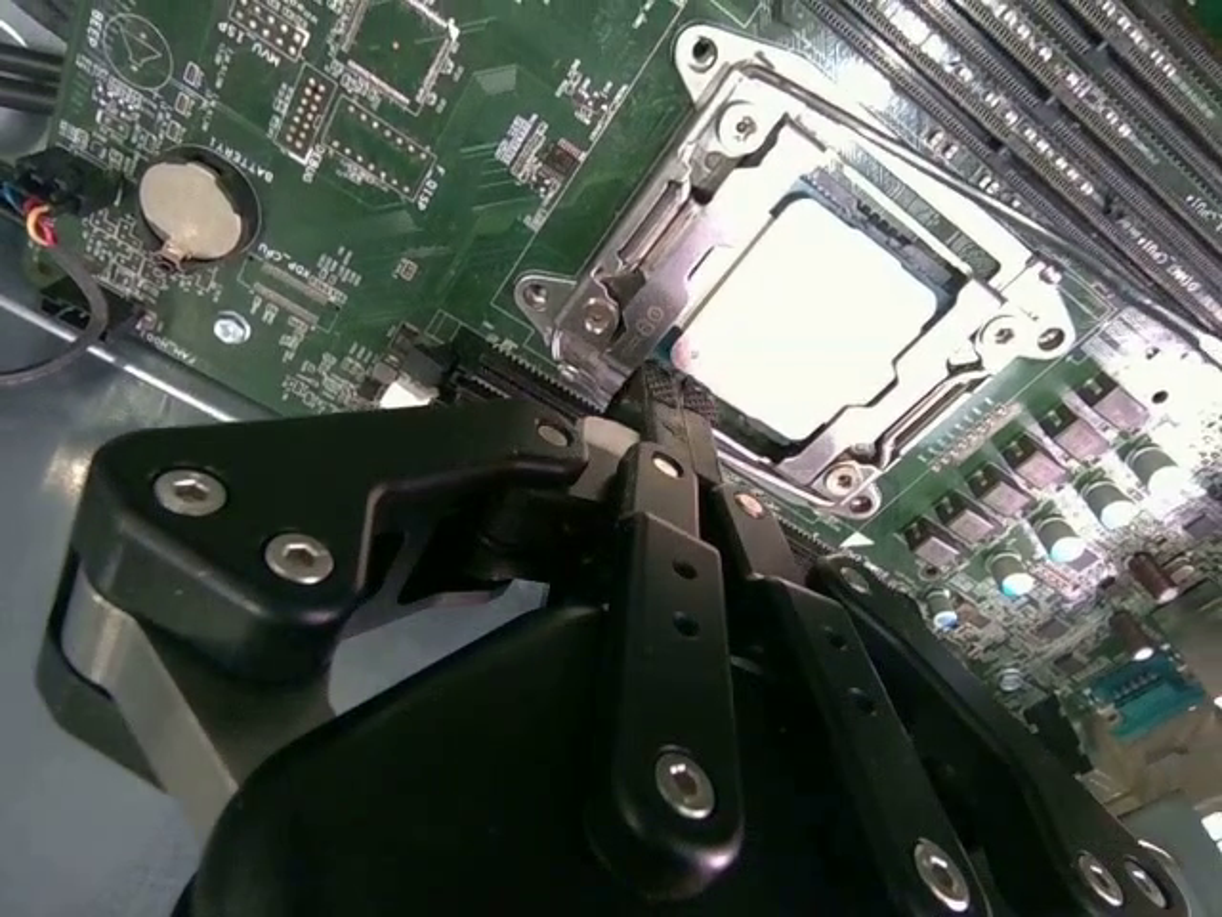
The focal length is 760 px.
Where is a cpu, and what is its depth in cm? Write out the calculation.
Location: (821, 316)
Edges: (743, 412), (876, 242)
Size in pixels = sqrt((876 - 743)**2 + (412 - 242)**2) = 216 px
Physical size ~ 4.4 cm
Distance = focal length * physical size / size in pixels = 760 * 4.4 / 216 = 15.5 cm
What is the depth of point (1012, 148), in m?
0.136
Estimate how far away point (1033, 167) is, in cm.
13.7
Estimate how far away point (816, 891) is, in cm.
6.6
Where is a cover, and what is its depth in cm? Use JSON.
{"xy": [757, 193], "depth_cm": 13.9}
